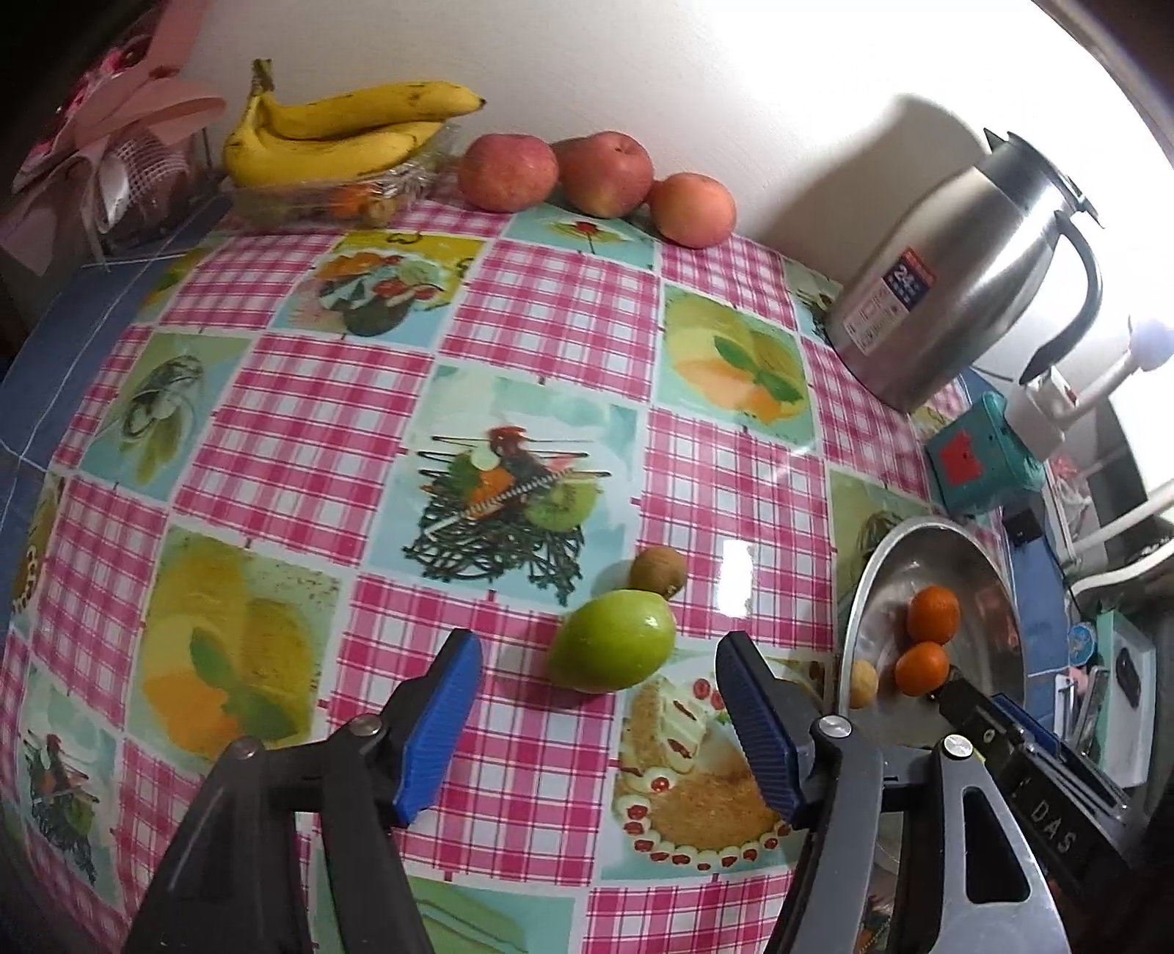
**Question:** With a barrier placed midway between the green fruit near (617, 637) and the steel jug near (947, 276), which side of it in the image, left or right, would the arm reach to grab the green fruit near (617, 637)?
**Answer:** left

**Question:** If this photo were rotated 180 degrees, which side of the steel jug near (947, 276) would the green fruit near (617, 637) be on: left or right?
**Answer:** right

